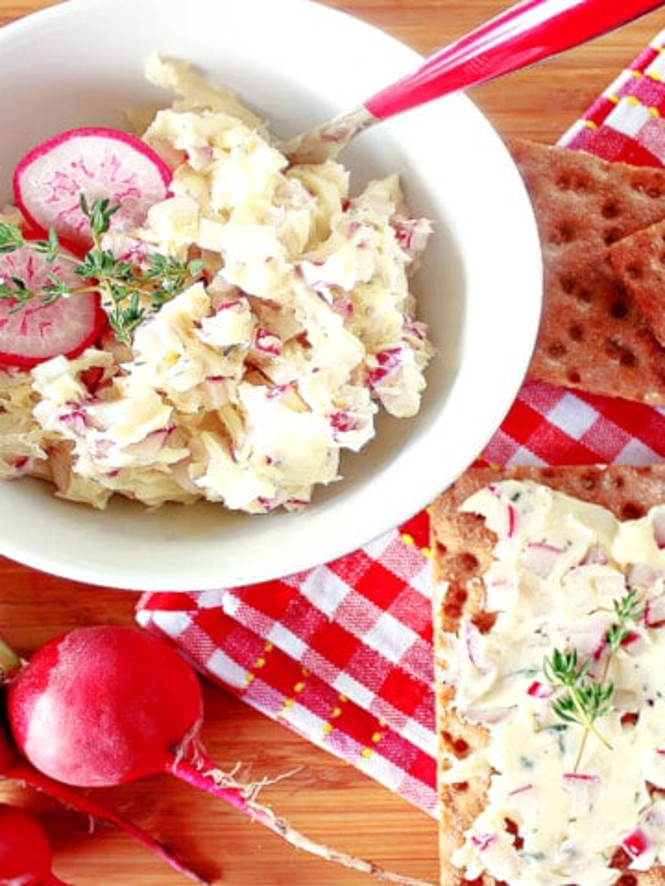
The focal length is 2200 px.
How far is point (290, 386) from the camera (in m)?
0.331
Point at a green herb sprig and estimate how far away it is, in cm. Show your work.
Pixel: (588, 687)
Edges: (573, 770), (630, 589)
Size in pixels = sqrt((630 - 573)^2 + (770 - 589)^2) = 190 px
Real size: about 3.2 cm
Depth = focal length * real size / size in pixels = 2200 * 3.2 / 190 = 37.1 cm
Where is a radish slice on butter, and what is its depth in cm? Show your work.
Pixel: (89, 179)
Edges: (15, 192), (169, 168)
Size in pixels = sqrt((169 - 15)^2 + (192 - 168)^2) = 156 px
Real size: about 2.4 cm
Depth = focal length * real size / size in pixels = 2200 * 2.4 / 156 = 33.8 cm
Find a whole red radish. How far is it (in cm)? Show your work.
Pixel: (104, 706)
Edges: (10, 715), (202, 698)
Size in pixels = sqrt((202 - 10)^2 + (715 - 698)^2) = 193 px
Real size: about 3.4 cm
Depth = focal length * real size / size in pixels = 2200 * 3.4 / 193 = 38.8 cm
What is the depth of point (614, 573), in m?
0.379
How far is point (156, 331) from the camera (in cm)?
32.8
